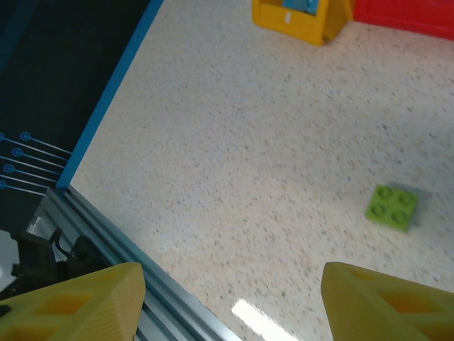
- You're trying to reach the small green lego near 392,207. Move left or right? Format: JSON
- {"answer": "right"}
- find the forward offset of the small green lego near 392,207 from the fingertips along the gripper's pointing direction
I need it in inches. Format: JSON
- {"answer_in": 4.9}
